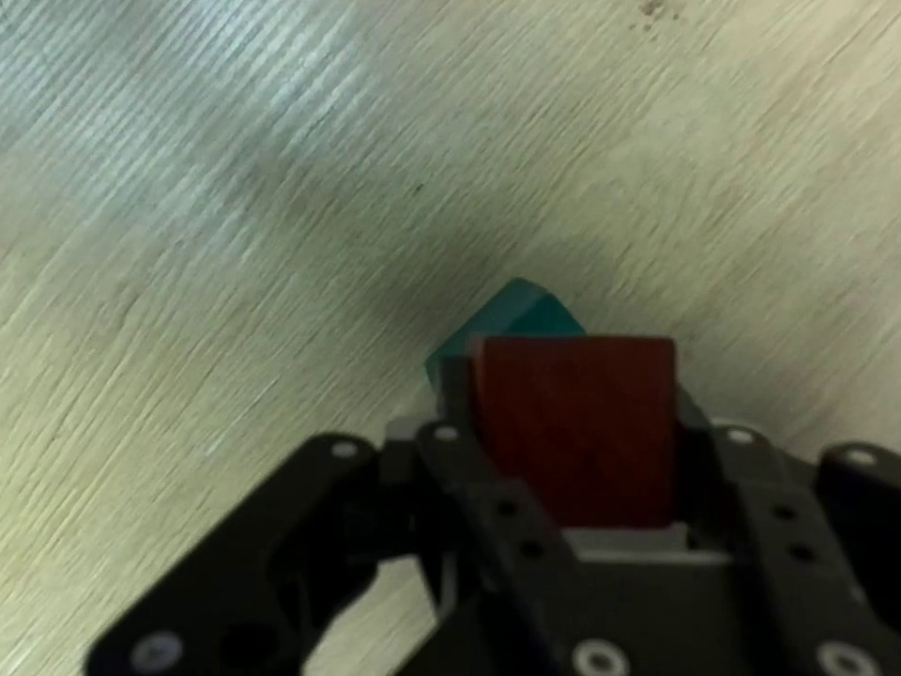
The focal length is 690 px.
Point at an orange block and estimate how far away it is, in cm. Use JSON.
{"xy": [576, 432], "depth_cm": 13.9}
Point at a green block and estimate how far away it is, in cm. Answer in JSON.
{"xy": [506, 314], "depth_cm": 24.0}
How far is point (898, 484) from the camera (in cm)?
11.1
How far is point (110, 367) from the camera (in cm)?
26.1
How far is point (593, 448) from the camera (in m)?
0.14
